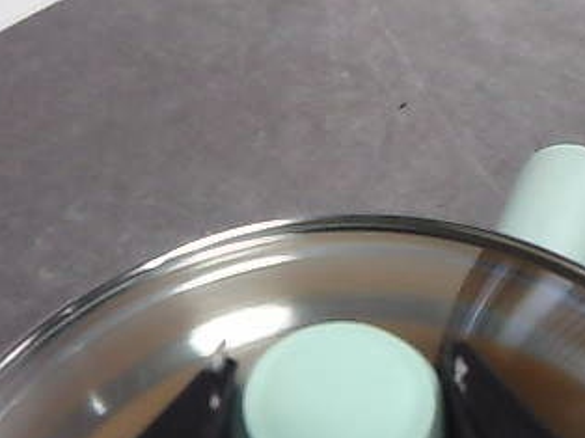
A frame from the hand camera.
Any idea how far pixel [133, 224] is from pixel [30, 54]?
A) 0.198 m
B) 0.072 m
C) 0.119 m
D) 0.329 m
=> A
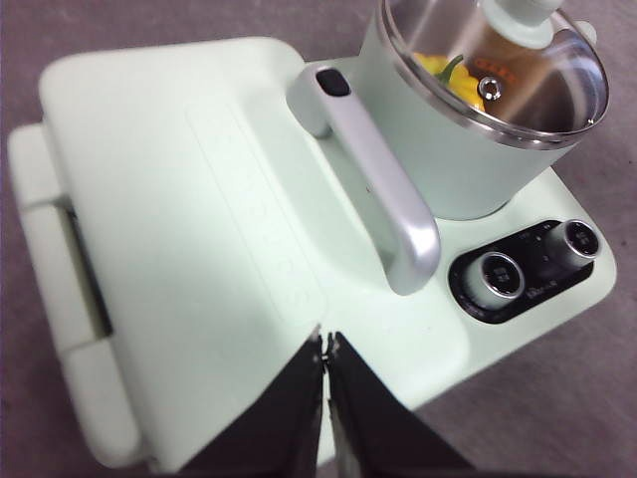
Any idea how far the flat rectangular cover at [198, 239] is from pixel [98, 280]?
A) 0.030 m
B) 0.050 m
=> B
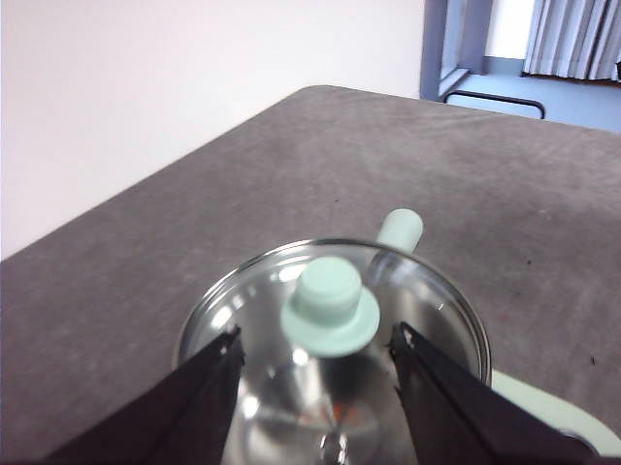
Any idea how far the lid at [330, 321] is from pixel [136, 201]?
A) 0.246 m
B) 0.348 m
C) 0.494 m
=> C
